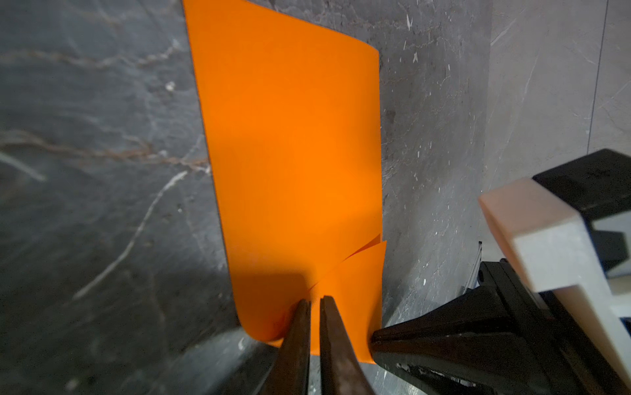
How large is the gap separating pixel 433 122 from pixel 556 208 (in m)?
0.167

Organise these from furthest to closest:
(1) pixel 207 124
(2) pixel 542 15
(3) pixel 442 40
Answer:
(2) pixel 542 15
(3) pixel 442 40
(1) pixel 207 124

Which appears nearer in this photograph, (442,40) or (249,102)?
(249,102)

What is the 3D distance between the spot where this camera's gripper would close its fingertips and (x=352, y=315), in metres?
0.042

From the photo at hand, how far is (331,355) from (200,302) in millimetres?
43

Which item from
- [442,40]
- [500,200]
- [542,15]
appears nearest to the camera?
[500,200]

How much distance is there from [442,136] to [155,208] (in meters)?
0.276

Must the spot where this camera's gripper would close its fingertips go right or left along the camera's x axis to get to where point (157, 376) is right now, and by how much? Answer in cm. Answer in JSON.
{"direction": "left", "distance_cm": 4.0}

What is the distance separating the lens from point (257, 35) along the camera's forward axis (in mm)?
72

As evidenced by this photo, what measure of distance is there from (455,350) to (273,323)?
0.100 m

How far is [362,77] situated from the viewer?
0.382ft

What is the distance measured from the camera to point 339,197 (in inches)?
4.29

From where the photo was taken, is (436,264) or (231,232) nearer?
(231,232)

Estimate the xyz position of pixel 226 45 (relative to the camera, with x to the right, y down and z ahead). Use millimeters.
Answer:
(-26, -39, 65)

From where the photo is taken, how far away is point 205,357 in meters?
0.067

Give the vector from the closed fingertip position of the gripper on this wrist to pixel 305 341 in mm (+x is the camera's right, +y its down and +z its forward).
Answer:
(-2, -1, -18)

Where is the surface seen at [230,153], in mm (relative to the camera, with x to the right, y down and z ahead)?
(-26, -10, 68)

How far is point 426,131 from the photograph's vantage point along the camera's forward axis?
20.7cm

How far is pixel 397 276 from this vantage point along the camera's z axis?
177 mm

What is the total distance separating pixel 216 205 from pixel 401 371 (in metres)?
0.148

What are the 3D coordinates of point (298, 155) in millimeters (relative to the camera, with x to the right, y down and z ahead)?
(-6, -12, 88)

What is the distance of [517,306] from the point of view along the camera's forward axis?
0.391 feet

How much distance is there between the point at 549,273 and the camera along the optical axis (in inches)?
3.05

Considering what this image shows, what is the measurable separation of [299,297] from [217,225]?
0.047m

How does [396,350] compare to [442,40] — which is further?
[442,40]

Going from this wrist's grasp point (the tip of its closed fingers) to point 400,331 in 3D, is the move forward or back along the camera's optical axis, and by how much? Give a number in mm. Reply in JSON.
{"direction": "forward", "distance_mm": 43}

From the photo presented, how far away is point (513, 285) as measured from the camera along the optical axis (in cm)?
13.1
